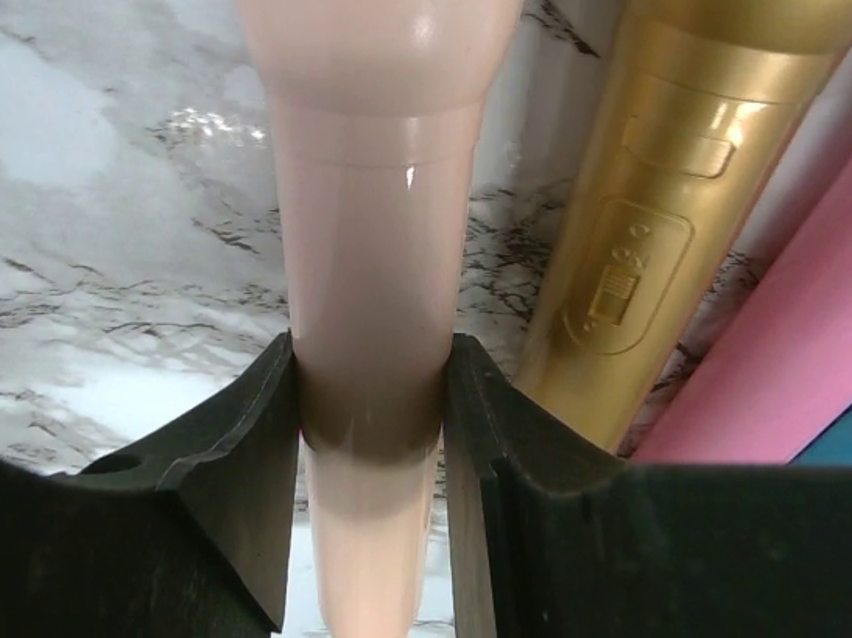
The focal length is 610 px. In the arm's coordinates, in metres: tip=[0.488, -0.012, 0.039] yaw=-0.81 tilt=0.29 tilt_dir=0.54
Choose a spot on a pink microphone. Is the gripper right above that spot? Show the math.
Pink microphone: at (815, 335)
Going straight down, the gripper lands at: (383, 348)
Offset right in the image ≈ 0.097 m
Offset up in the image ≈ 0.009 m
Image right, in the arm's axes = (cos(yaw), sin(yaw)) = (cos(-0.81), sin(-0.81)) = (0.689, -0.724)
Image up, in the arm's axes = (-sin(yaw), cos(yaw)) = (0.724, 0.689)
Move = offset right × image right + offset up × image up = 0.097 × (0.689, -0.724) + 0.009 × (0.724, 0.689) = (0.073, -0.064) m
Goal = tip + move = (0.488, -0.012) + (0.073, -0.064) = (0.561, -0.076) m
Length of the move = √(0.073² + (-0.064)²) = 0.097 m
Lined up (within 0.02 m)? 0.097 ≥ 0.02, so no
